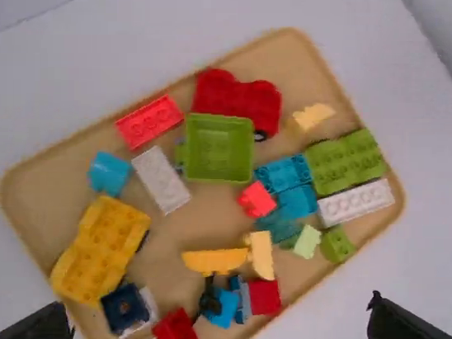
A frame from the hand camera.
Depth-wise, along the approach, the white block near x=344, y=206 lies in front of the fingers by 10 inches.
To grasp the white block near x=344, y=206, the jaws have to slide right.
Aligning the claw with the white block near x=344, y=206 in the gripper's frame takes 6 inches to the right and 4 inches down.
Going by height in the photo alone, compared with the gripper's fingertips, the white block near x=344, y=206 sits higher.
